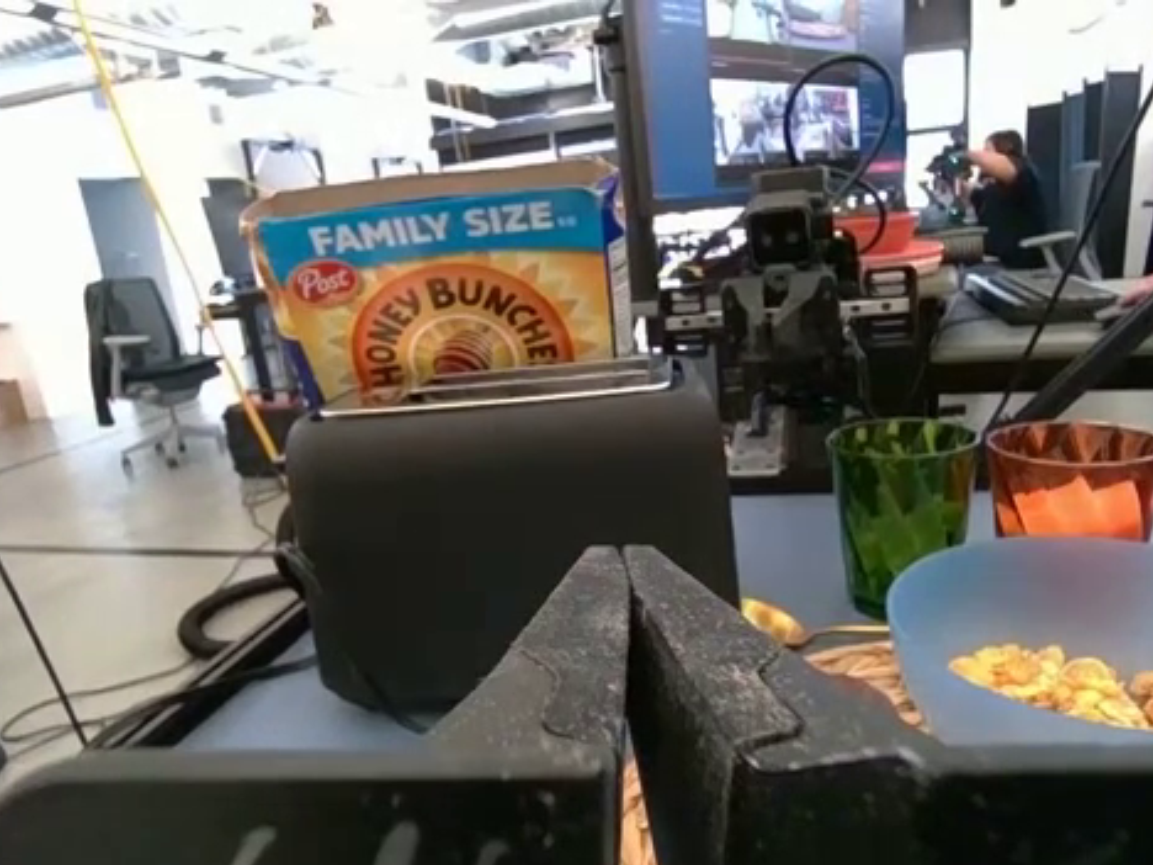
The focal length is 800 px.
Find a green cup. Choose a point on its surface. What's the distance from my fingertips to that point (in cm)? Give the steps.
Where the fingertips would meet: at (635, 590), depth ≈ 11.0 cm
Green cup: at (885, 457), depth ≈ 45.6 cm
Ahead = object depth - fingertip depth = 45.6 - 11.0 = 34.6 cm
Right of the fingertips ≈ 17.6 cm
Down from the fingertips ≈ -1.5 cm
Straight-line distance = √(ahead² + right² + down²) = √(34.6² + 17.6² + (-1.5)²) = 38.8 cm
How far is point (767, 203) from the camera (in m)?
0.575
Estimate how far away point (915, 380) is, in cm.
97.7
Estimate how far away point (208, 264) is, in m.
4.527
